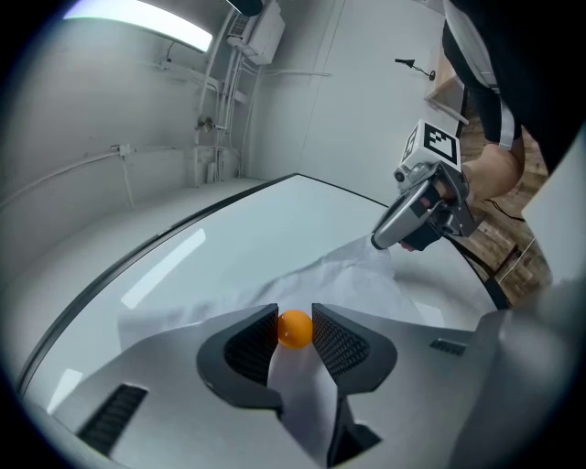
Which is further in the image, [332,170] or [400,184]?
[332,170]

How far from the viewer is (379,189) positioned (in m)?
1.742

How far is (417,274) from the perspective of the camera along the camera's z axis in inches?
7.50

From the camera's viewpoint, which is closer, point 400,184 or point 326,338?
point 326,338

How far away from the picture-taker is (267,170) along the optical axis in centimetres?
211.4

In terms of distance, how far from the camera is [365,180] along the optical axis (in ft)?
5.758

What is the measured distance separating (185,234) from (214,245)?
0.049 metres

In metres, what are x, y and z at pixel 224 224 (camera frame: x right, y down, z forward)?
(-0.102, -0.014, 0.192)

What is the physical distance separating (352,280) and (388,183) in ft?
6.979

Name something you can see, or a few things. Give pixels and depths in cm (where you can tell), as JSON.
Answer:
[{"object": "magnet", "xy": [293, 329], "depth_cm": 9.3}, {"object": "paper", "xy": [366, 279]}]

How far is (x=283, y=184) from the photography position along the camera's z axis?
16.60 inches

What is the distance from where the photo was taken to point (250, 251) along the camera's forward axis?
162 mm

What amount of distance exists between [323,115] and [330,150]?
50.4 cm

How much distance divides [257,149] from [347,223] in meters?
2.274

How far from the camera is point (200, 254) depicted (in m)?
0.139

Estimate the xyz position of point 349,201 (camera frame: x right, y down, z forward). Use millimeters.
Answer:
(183, -106, 429)

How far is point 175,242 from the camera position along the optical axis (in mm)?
142

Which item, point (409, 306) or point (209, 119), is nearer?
point (409, 306)
